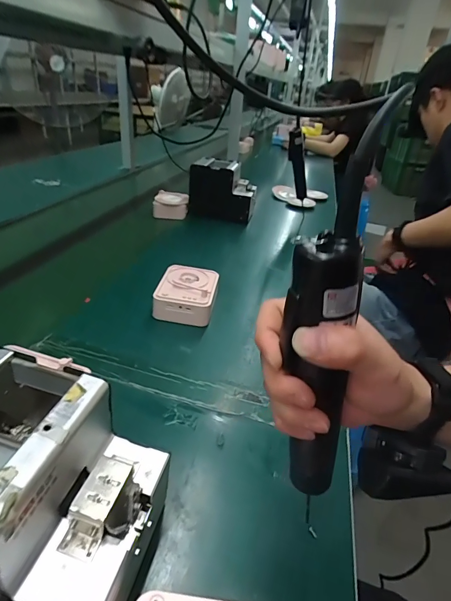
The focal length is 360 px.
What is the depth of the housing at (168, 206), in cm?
105.6
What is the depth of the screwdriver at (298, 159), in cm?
105.6
